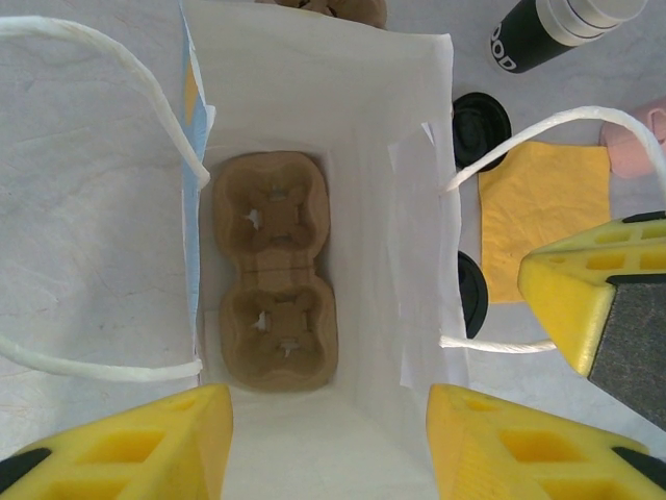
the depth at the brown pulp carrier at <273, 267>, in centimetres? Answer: That's 36.5 centimetres.
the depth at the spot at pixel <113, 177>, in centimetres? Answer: That's 38.1 centimetres.
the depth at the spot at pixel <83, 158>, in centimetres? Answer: That's 37.5 centimetres.
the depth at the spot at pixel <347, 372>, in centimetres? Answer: That's 33.3 centimetres.
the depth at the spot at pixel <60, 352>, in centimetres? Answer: That's 36.2 centimetres.
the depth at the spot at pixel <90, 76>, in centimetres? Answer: That's 37.9 centimetres.
